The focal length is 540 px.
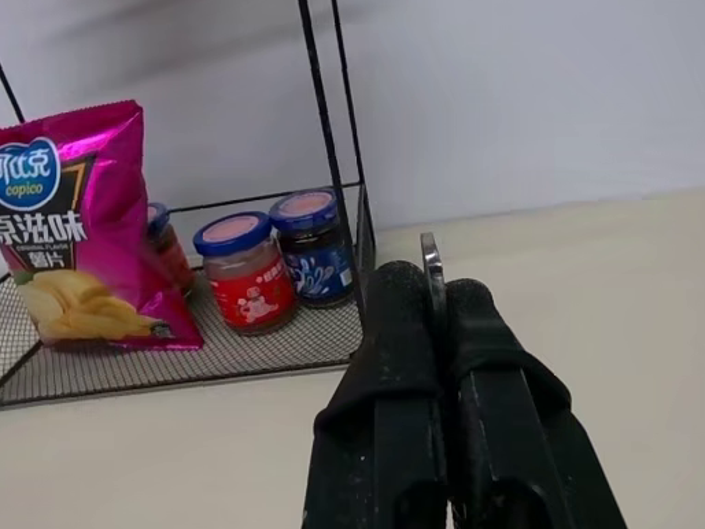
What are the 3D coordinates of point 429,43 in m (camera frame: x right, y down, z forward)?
(0.073, -0.207, 0.501)

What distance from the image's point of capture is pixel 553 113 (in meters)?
0.524

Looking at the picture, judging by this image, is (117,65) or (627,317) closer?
(627,317)

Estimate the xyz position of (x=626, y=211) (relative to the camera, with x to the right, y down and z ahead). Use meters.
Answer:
(0.272, -0.052, 0.524)

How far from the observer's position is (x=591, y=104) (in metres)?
0.519

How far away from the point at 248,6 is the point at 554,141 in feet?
1.059

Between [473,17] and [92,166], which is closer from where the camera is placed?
[92,166]

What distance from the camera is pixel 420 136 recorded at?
54.0cm

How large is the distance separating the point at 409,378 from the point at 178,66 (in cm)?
53.4

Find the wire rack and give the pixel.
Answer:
(325, 102)

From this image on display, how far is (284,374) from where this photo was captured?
0.382 meters

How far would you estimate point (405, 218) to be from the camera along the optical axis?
1.893 feet

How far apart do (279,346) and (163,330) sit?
0.299 ft

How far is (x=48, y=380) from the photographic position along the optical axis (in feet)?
1.409

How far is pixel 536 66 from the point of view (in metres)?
0.505

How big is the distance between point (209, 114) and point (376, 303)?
501 millimetres

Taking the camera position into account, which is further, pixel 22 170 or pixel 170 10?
pixel 170 10

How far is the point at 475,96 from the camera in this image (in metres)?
0.520

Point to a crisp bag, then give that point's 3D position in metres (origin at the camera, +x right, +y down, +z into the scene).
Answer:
(70,225), at (-0.193, -0.027, 0.374)
